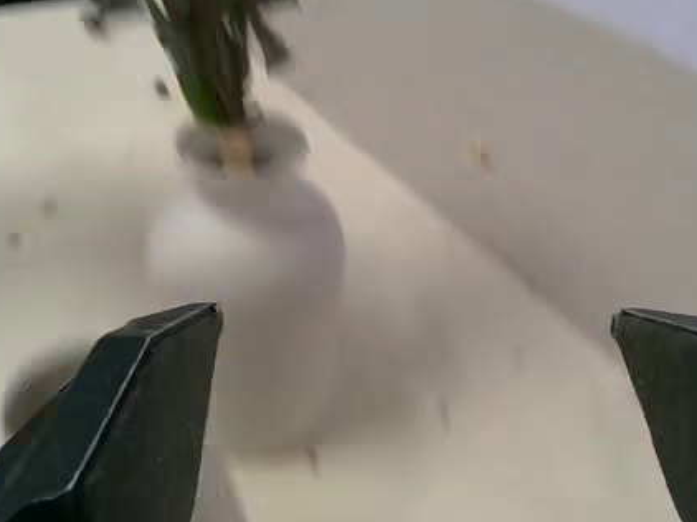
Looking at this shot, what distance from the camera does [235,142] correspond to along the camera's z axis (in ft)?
0.762

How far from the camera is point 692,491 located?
0.267 feet

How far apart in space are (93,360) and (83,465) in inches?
0.61

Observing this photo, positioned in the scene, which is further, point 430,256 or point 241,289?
point 430,256

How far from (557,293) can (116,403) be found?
0.353 metres

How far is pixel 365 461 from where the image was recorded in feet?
0.957

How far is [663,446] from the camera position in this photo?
89 mm

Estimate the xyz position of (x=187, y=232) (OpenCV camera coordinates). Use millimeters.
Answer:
(-57, -10, 232)

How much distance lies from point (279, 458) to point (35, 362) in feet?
0.509

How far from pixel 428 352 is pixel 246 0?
201mm

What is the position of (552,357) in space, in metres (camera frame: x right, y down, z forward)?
(0.110, 0.052, 0.348)

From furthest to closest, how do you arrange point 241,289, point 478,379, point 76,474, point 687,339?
point 478,379 > point 241,289 > point 687,339 > point 76,474

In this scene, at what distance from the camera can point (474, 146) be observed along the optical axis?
51.0cm

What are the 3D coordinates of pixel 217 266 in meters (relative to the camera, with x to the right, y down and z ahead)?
(-0.046, 0.002, 0.231)

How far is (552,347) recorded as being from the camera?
0.353 m

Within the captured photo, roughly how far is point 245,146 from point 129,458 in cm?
17.6

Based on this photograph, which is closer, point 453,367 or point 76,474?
point 76,474

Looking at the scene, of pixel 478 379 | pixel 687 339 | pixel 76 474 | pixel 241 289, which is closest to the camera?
pixel 76 474

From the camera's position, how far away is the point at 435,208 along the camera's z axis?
0.443 m

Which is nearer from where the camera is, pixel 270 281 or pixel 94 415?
pixel 94 415

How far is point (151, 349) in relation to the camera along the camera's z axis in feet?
0.249

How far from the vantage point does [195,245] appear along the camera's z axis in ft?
0.756

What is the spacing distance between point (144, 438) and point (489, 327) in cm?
30.8
